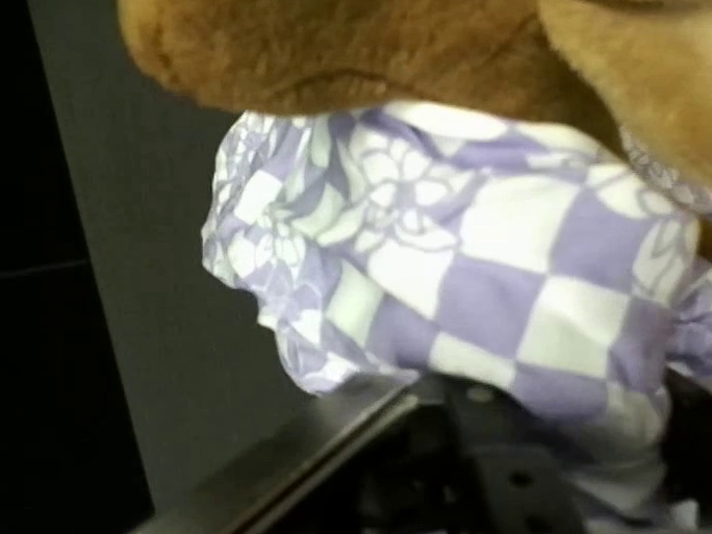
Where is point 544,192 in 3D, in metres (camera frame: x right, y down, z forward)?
(0.031, -0.012, 0.123)

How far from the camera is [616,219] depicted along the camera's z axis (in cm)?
11.9

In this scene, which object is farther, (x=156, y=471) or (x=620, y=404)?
(x=156, y=471)

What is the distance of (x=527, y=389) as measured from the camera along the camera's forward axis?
120 millimetres

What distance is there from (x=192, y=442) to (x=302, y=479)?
1801mm

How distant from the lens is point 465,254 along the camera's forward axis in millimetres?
126

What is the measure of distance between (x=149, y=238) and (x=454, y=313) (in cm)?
174.3

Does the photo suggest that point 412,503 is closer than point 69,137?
Yes

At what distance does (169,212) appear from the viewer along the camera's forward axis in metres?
1.751

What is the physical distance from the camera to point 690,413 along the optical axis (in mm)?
121

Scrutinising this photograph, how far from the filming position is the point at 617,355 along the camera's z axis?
116 mm

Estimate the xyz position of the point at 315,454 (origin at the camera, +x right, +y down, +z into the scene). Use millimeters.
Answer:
(-6, 27, 108)

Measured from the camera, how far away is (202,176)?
1.683 m

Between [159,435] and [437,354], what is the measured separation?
6.106 ft

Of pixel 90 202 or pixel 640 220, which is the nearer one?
pixel 640 220

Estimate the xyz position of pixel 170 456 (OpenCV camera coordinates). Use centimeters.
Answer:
(-44.6, 45.8, 186.8)

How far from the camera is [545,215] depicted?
0.122m

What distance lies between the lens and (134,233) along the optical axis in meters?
1.820

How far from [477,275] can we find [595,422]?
0.030 metres

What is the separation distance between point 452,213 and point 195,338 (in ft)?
5.558

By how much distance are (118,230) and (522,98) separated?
71.58 inches
